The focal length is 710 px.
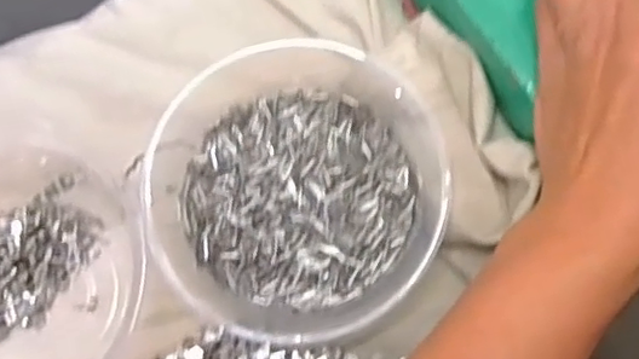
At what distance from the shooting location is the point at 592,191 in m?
0.223

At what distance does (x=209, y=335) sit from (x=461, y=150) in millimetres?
137

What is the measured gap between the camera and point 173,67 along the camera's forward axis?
13.91 inches

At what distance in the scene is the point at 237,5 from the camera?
1.176 ft

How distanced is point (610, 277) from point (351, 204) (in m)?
0.114

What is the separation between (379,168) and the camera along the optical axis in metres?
0.305

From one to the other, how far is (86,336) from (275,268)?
0.097 meters

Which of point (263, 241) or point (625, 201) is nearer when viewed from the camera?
point (625, 201)

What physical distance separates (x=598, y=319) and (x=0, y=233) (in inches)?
10.46

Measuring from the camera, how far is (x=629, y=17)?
0.226m

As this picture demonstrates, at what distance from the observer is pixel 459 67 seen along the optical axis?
31.4 centimetres

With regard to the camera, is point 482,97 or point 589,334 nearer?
point 589,334

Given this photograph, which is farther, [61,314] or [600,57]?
[61,314]

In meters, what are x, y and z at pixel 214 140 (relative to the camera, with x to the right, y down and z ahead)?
(-0.045, -0.017, 0.313)

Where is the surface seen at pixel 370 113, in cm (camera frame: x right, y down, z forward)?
(2.3, -3.0, 31.7)

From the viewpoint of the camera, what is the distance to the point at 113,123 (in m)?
0.351

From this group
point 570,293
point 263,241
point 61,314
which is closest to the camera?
point 570,293

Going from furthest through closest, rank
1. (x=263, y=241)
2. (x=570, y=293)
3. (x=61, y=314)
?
(x=61, y=314) > (x=263, y=241) > (x=570, y=293)

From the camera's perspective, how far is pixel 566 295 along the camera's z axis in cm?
21.5

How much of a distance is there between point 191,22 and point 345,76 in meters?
0.088

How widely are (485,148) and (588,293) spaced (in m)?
0.091

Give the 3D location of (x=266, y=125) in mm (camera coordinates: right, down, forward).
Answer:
(-23, -24, 313)

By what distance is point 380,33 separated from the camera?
33.0cm
